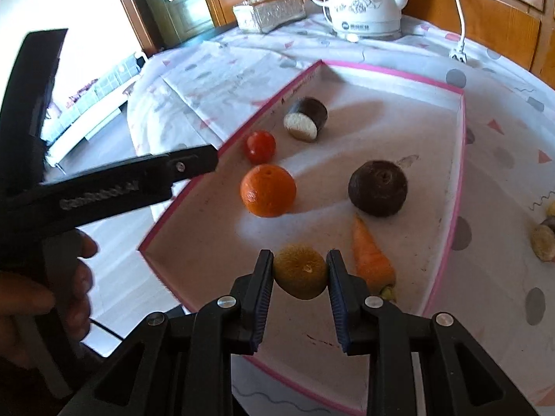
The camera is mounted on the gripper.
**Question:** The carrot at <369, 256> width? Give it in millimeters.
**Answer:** Approximately 20 millimetres

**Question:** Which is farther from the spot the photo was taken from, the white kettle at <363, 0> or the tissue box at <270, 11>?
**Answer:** The tissue box

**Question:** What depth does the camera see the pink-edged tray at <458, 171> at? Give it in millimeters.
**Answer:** Approximately 146 millimetres

